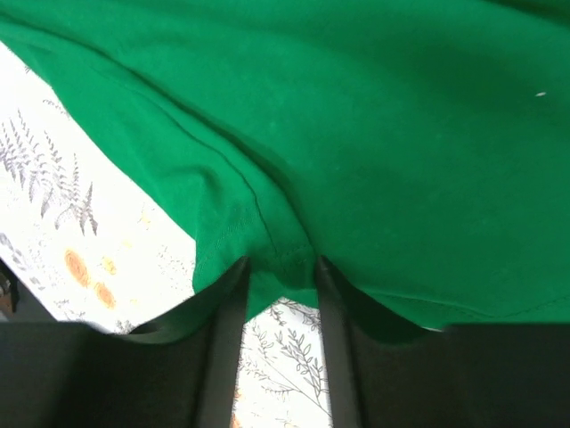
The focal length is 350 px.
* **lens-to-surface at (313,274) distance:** 16.3 cm.
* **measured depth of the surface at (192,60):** 16.9 cm.
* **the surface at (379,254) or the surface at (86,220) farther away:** The surface at (86,220).
